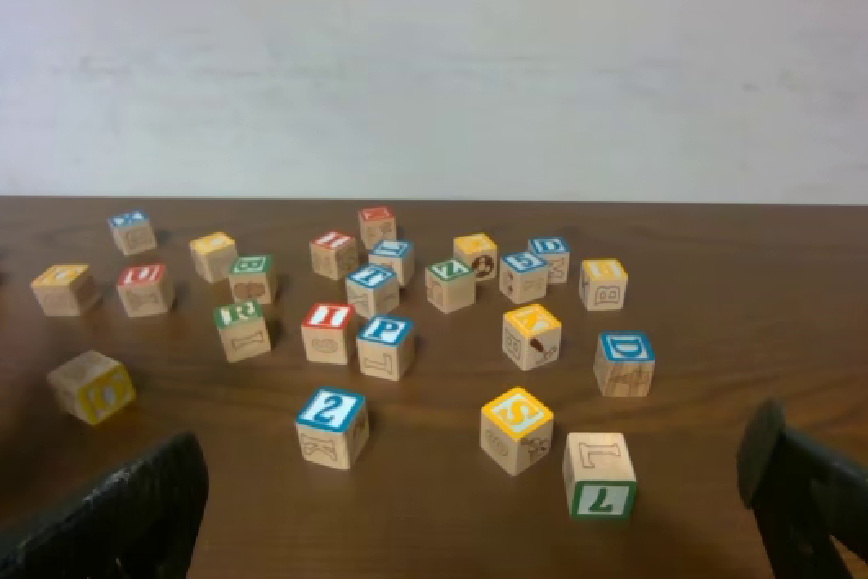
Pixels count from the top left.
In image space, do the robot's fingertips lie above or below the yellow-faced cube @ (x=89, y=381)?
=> Below
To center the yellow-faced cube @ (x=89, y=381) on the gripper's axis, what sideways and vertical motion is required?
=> Left by 223 millimetres and down by 110 millimetres
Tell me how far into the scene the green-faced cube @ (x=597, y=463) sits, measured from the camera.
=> 259 millimetres
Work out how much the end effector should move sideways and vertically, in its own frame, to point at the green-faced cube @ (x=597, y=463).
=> Right by 63 millimetres and down by 117 millimetres
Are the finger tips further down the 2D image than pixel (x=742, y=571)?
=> No
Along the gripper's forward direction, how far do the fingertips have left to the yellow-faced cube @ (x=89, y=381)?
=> 183 millimetres
